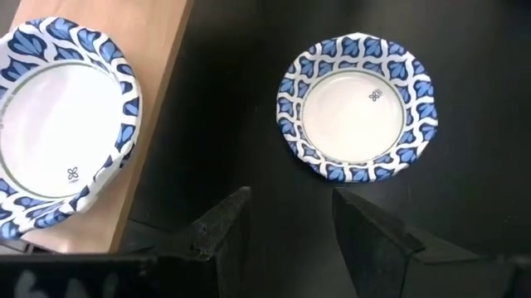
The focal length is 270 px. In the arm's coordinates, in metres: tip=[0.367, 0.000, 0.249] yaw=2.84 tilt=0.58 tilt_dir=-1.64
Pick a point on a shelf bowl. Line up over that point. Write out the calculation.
Shelf bowl: pixel (61, 120)
Going straight down, the gripper lands at: (306, 207)
Gap right in the image ≈ -0.225 m
Gap up in the image ≈ 0.081 m
Image right, in the arm's axes = (cos(yaw), sin(yaw)) = (cos(2.84), sin(2.84)) = (-0.955, 0.297)
Image up, in the arm's axes = (-sin(yaw), cos(yaw)) = (-0.297, -0.955)
Move = gap right * image right + gap up * image up = -0.225 * (-0.955, 0.297) + 0.081 * (-0.297, -0.955) = (0.191, -0.144) m
New position = tip + move = (0.367, 0.000) + (0.191, -0.144) = (0.558, -0.144) m
Distance to move = sqrt(0.191^2 + (-0.144)^2) = 0.239 m
Lined up already (within 0.02 m)? 0.239 >= 0.02, so no
